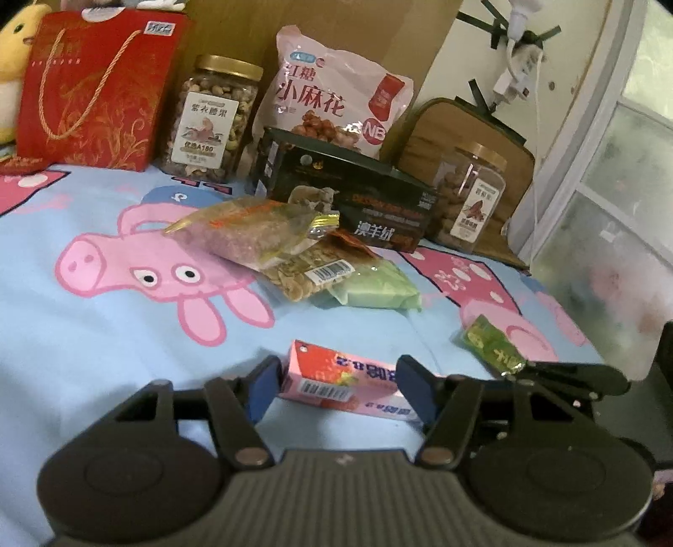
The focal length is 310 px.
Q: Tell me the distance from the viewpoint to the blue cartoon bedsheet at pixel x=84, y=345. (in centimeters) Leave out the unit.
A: 11.4
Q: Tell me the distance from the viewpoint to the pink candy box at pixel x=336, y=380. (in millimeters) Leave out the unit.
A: 142
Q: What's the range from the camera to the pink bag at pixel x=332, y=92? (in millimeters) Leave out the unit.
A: 364
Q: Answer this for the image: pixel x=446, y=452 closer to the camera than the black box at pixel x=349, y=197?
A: yep
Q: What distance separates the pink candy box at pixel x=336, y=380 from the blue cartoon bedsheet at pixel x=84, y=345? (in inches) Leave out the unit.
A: 5.1
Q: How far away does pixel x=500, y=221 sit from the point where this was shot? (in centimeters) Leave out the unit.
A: 67.8
